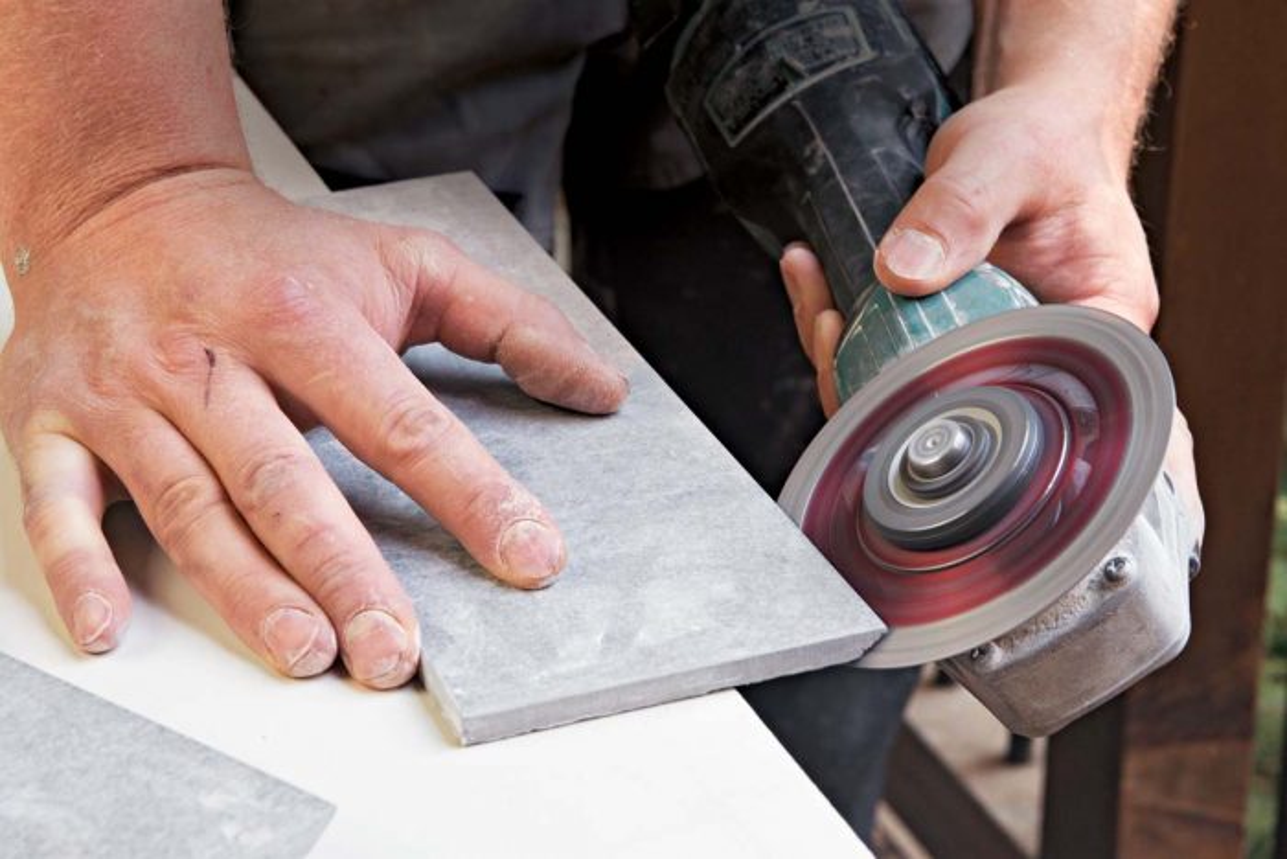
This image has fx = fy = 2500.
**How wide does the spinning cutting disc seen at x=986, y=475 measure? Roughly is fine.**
I'd say 112 mm.

